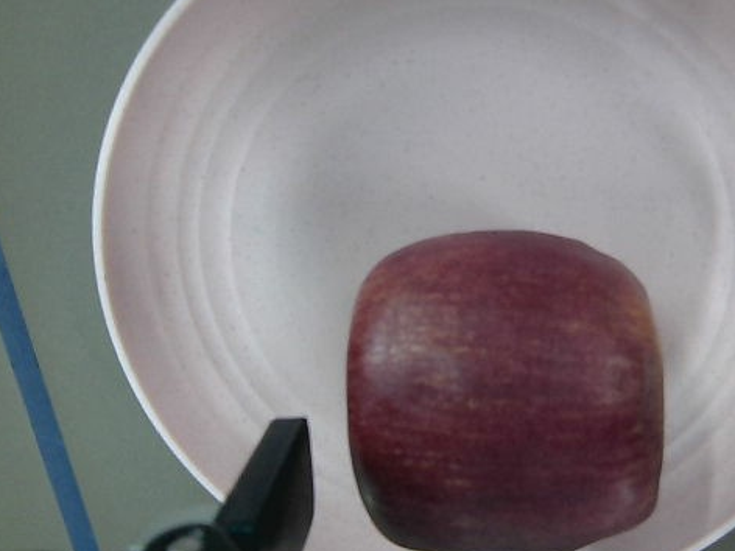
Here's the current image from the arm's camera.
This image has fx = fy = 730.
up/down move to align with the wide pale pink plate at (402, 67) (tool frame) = 8 centimetres up
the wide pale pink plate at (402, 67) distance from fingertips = 10 centimetres
